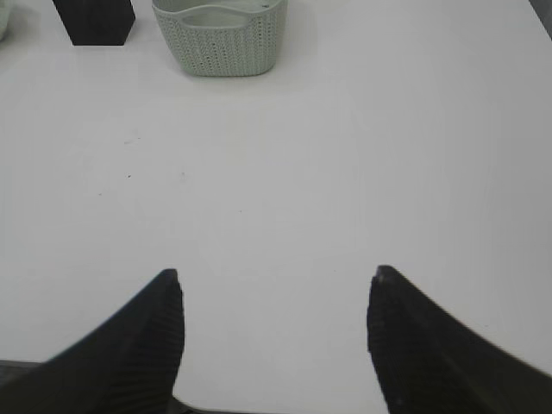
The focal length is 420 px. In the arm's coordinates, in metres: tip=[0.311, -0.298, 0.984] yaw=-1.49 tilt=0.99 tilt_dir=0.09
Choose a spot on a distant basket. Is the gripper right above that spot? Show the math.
Distant basket: pixel (221, 35)
Spot straight below the gripper: (277, 390)
Offset right in the image ≈ -0.054 m
Offset up in the image ≈ 0.358 m
Image right, in the arm's axes = (cos(yaw), sin(yaw)) = (cos(-1.49), sin(-1.49)) = (0.081, -0.997)
Image up, in the arm's axes = (-sin(yaw), cos(yaw)) = (0.997, 0.081)
Move = offset right · image right + offset up · image up = -0.054 · (0.081, -0.997) + 0.358 · (0.997, 0.081) = (0.353, 0.083) m
Goal = tip + move = (0.311, -0.298) + (0.353, 0.083) = (0.664, -0.215) m
Distance to move = √(0.353² + 0.083²) = 0.363 m
Lined up (within 0.02 m)? 0.363 ≥ 0.02, so no
